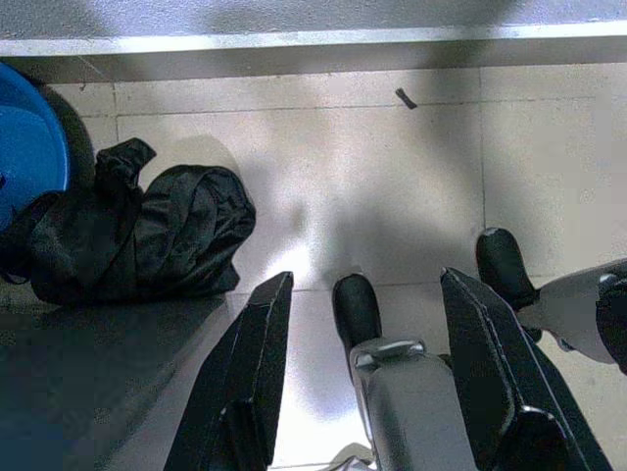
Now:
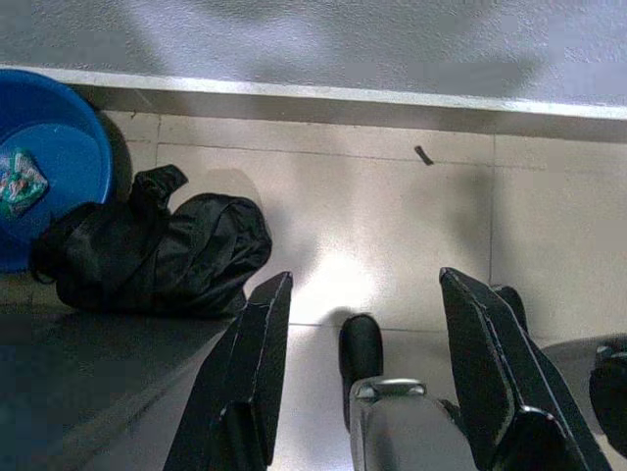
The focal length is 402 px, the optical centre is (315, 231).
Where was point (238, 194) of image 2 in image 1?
[212, 163]
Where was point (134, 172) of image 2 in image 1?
[95, 151]
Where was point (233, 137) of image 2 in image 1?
[198, 100]
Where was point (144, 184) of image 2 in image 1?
[108, 164]
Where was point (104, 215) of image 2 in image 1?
[68, 204]
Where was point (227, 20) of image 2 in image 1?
out of view
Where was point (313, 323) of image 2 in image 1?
[307, 288]
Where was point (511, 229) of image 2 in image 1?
[503, 167]
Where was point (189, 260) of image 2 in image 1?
[170, 240]
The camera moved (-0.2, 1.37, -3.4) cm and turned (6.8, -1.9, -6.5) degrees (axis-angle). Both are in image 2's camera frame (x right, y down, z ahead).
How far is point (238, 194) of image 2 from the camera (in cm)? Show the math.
Match in image 1: (212, 163)
Lens distortion: small
Without the rotation = (212, 163) rotated by (-6.8, 1.9, 6.5) degrees = (233, 201)
Disparity in y = 201 - 194 = 7 px, too small to triangulate
Estimated depth: about 68.1 cm
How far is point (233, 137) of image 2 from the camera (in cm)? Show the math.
Match in image 1: (198, 100)
Lens distortion: small
Without the rotation = (198, 100) rotated by (-6.8, 1.9, 6.5) degrees = (228, 141)
Disparity in x = 228 - 233 = -5 px, too small to triangulate
Estimated depth: about 68.8 cm
